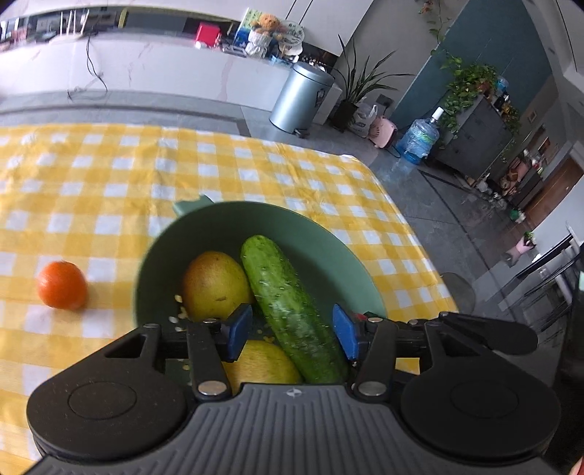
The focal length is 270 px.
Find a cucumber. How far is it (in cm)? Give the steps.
Pixel: (288, 307)
Edge pixels: (269, 326), (312, 299)
Apparent span = √((312 - 269)² + (326 - 299)²) = 51 px
Real span ≈ 3.8 cm
Depth = focal length × real span / apparent span = 270 × 3.8 / 51 = 20.1 cm
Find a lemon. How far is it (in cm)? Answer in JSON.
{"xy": [263, 361], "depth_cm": 17.2}
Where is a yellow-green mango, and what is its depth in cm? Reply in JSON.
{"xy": [214, 285], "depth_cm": 19.8}
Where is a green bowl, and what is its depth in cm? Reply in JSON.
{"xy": [321, 234], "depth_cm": 25.5}
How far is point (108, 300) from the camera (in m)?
0.200
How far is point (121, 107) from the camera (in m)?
1.033
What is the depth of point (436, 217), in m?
1.690
